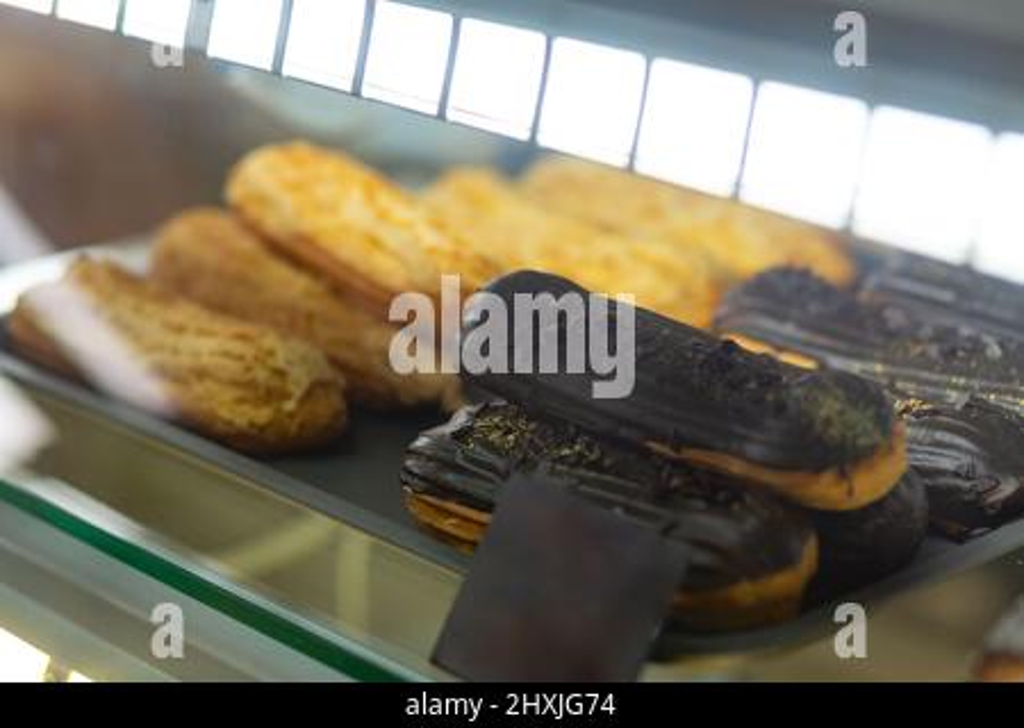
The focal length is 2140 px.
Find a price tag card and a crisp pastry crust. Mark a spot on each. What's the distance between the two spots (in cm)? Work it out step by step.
Price tag card: pixel (560, 592), depth ~ 53.7 cm
Crisp pastry crust: pixel (180, 360), depth ~ 71.6 cm
Gap across the image ~ 13.6 cm
Depth gap = 71.6 - 53.7 = 17.9 cm
Distance = sqrt(gap across the image**2 + depth gap**2) = sqrt(13.6**2 + 17.9**2) = 22.5 cm
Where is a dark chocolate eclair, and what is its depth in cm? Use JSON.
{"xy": [702, 399], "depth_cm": 56.4}
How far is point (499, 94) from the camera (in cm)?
62.5
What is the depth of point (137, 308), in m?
0.748
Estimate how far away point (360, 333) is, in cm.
75.0
